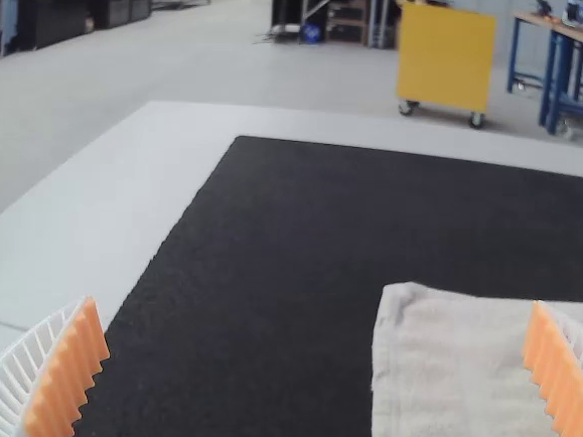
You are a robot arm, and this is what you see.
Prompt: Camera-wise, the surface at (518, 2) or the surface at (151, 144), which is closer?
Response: The surface at (151, 144).

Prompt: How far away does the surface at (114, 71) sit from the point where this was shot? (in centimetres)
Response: 437cm.

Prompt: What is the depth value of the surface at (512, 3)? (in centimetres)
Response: 519cm.

